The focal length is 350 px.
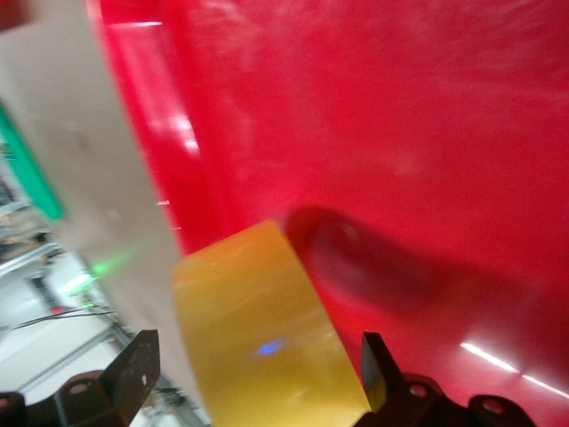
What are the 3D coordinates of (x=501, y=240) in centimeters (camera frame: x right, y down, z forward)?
(7.2, 0.9, 11.4)

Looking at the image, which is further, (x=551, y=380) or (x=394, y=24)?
(x=551, y=380)

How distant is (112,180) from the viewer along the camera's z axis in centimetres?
41.4

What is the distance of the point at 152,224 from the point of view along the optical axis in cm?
38.7

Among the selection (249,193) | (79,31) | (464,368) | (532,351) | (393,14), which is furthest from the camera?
(79,31)

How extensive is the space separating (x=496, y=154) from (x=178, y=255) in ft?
1.085

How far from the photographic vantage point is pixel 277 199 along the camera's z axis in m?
0.193

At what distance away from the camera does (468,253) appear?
4.92 inches

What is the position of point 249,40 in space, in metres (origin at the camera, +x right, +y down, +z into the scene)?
(-0.016, -0.076, 0.149)

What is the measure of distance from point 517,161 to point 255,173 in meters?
0.129

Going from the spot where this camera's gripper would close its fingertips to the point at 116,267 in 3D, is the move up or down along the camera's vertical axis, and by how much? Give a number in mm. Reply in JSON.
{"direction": "down", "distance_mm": 51}

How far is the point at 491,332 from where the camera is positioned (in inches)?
5.30

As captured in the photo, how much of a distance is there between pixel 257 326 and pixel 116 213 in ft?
1.416

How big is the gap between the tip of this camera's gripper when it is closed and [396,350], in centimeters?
7.3

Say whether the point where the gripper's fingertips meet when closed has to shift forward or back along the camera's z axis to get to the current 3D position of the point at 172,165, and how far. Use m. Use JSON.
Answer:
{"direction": "forward", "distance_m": 0.059}

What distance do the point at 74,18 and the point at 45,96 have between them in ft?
0.766

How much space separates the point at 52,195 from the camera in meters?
0.865

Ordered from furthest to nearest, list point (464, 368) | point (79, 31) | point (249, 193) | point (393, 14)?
point (79, 31)
point (249, 193)
point (464, 368)
point (393, 14)

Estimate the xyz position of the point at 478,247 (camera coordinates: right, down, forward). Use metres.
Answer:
(0.068, 0.012, 0.121)

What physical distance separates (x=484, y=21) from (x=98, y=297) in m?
1.291

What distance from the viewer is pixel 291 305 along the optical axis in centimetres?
12.7

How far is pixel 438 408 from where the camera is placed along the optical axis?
9.9 centimetres

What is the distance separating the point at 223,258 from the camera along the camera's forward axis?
0.477 feet

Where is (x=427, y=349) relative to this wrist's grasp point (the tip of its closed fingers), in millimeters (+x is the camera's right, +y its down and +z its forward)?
(79, 5, 2)

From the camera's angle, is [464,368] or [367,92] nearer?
[367,92]

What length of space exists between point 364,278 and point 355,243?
0.021 m

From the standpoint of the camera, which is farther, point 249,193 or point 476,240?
point 249,193
